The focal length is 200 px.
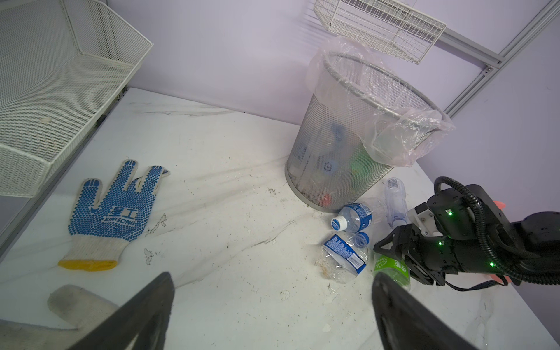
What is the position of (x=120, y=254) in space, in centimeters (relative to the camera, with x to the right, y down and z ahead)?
(-24.8, 12.5, 31.8)

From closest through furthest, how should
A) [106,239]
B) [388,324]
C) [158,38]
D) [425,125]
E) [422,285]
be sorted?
[388,324] → [425,125] → [106,239] → [422,285] → [158,38]

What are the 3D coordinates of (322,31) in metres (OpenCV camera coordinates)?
(0.139, -0.381, 0.574)

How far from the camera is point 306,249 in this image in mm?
427

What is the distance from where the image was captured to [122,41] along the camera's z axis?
379 mm

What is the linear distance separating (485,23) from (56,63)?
3.530 feet

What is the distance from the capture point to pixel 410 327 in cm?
7.2

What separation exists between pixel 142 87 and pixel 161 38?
0.546 feet

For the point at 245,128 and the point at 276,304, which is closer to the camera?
the point at 276,304

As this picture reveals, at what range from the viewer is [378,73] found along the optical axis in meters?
0.491

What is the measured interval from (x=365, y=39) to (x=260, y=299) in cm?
67.5

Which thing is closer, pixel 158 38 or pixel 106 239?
pixel 106 239

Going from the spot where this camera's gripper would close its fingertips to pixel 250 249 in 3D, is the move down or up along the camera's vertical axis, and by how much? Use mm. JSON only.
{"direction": "down", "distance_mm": 92}

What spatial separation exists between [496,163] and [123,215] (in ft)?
3.557

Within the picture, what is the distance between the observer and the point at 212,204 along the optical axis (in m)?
0.427

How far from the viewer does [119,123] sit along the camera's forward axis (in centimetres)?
48.5

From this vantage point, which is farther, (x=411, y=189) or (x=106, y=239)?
(x=411, y=189)

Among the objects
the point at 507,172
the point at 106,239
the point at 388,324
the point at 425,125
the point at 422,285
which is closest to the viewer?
the point at 388,324

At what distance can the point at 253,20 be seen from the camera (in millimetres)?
538

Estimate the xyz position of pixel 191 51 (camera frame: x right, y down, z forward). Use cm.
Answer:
(-24.2, -32.7, 57.2)

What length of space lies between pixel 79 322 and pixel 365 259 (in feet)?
1.550

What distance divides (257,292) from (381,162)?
0.309m

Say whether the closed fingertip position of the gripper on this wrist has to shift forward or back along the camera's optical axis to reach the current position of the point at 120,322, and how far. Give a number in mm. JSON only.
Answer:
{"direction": "back", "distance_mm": 30}

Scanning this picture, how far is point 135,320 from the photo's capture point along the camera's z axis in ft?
0.223

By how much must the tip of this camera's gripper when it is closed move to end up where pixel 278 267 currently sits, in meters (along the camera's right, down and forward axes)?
(0.009, 0.122, 0.289)

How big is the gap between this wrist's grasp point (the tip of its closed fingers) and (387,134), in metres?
0.295

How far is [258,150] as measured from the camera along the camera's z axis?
585 millimetres
